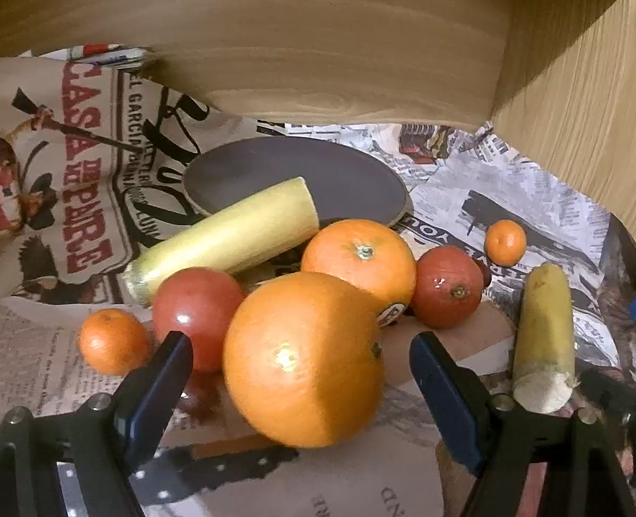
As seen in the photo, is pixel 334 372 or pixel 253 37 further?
pixel 253 37

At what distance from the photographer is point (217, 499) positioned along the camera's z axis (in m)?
0.091

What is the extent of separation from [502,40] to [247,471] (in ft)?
1.966

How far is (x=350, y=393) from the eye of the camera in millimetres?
95

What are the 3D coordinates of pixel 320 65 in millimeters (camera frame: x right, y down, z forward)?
(6, -244, 363)

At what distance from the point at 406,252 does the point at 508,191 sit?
0.306 metres

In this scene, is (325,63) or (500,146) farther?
(500,146)

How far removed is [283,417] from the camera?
0.299ft

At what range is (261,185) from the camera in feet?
0.940

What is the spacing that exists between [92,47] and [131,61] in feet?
0.373

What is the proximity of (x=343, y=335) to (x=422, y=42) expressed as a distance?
1.448ft

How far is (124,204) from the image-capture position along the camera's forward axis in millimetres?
239

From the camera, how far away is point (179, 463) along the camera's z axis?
100 mm

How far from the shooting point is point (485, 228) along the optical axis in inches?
11.57

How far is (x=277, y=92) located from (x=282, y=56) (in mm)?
48

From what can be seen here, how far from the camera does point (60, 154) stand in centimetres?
22.0

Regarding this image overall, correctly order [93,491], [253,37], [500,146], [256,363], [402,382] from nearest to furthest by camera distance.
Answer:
1. [93,491]
2. [256,363]
3. [402,382]
4. [253,37]
5. [500,146]

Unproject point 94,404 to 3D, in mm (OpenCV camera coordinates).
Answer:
(-56, 38, 62)

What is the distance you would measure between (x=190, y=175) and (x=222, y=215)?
11.8 cm

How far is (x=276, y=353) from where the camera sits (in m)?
0.092

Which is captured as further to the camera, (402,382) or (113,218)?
(113,218)

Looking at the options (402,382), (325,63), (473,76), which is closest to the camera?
(402,382)

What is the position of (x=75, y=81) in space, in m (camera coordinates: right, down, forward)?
(-0.205, -0.151, 0.190)
